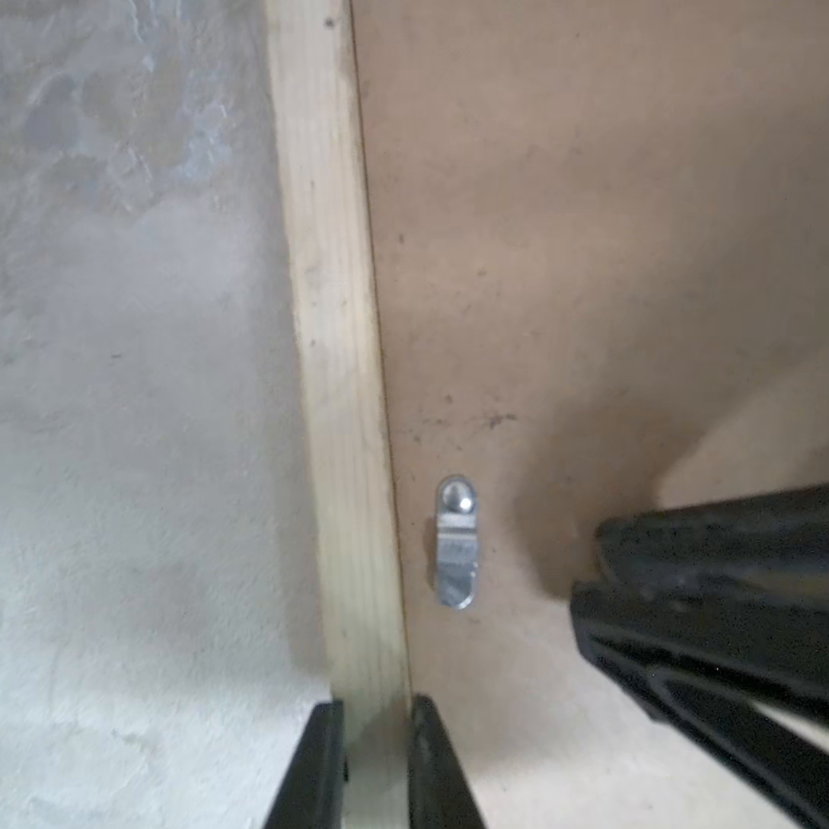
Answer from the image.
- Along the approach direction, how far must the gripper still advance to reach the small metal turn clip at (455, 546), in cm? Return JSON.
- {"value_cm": 2.2}
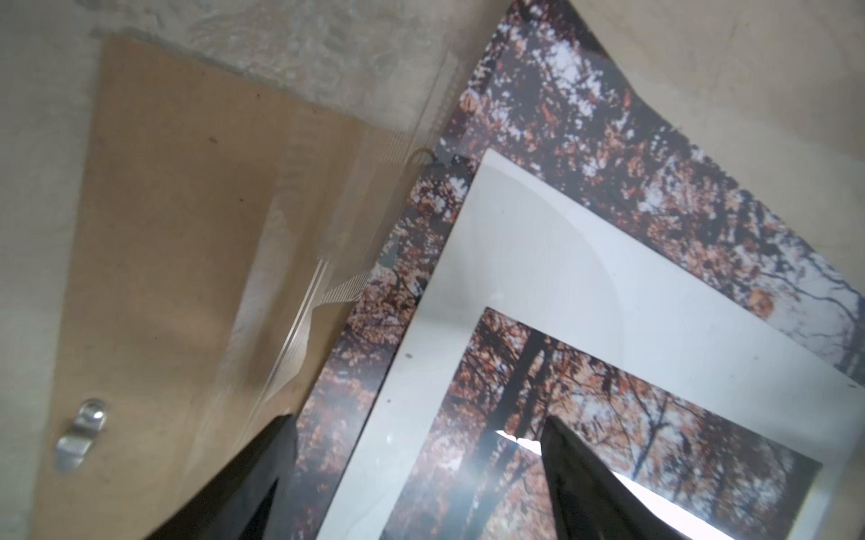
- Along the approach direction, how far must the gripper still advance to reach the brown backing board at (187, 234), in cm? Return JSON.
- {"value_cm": 3.0}
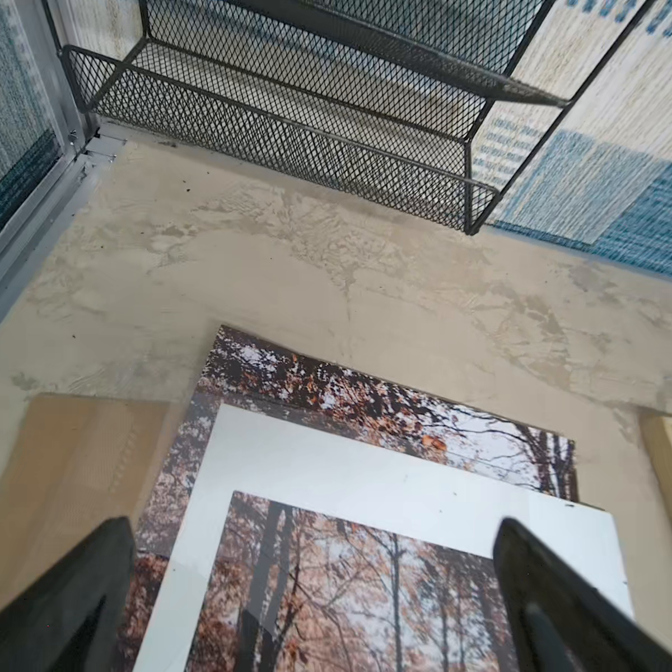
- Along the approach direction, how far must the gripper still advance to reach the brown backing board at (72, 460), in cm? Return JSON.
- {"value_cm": 11.4}
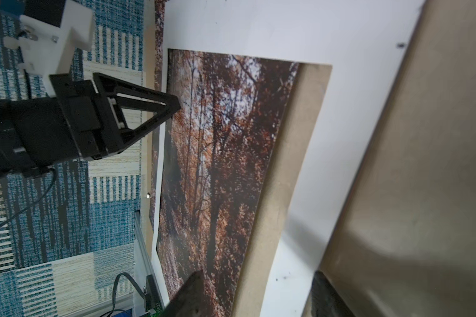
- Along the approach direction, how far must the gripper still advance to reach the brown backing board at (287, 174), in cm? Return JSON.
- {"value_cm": 4.2}
